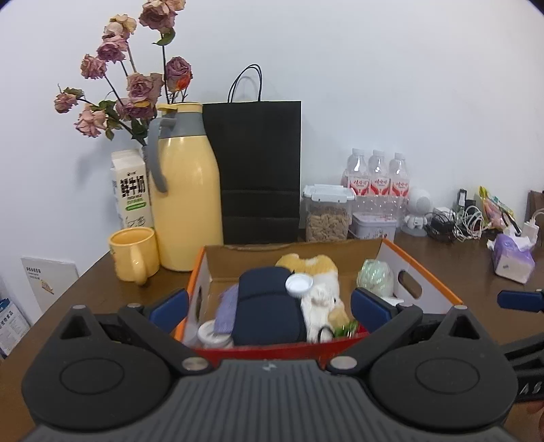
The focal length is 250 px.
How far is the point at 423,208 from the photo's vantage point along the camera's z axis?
0.622 metres

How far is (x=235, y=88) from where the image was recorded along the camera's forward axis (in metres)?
0.583

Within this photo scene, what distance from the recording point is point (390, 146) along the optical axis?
0.631 metres

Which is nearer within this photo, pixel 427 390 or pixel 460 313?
pixel 427 390

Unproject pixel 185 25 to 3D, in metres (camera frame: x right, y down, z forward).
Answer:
(-0.236, -0.560, 0.510)

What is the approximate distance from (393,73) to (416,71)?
8.5 centimetres

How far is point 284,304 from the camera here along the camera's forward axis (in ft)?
0.845

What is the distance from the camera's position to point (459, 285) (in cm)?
39.0

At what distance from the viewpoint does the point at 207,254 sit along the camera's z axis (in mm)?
409

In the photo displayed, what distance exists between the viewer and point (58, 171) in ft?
2.092

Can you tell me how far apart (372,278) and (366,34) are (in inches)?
25.54

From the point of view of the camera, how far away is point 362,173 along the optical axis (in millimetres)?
633

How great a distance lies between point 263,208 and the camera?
57.4 centimetres

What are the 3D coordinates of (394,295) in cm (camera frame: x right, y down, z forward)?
(20.7, 11.3, 37.6)

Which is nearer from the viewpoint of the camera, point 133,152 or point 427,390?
point 427,390

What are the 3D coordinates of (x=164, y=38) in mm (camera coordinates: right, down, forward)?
(-189, -334, 328)

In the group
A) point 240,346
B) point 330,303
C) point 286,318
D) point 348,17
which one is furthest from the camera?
point 348,17

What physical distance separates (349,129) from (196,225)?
46.4cm

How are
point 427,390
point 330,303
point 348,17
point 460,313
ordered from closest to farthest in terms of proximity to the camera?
point 427,390, point 460,313, point 330,303, point 348,17

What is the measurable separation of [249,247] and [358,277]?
0.182m

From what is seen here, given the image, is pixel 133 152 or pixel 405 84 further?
pixel 405 84

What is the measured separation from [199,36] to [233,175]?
416 mm

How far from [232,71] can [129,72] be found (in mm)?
312
